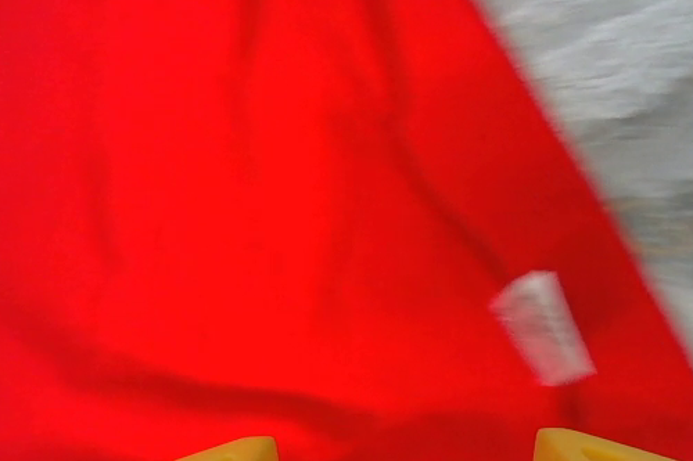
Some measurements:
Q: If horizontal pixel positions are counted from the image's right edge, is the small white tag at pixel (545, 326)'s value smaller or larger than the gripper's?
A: smaller
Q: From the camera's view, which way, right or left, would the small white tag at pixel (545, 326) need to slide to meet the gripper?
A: left
